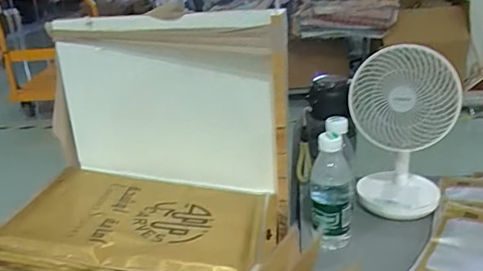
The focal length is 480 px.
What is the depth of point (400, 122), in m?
0.714
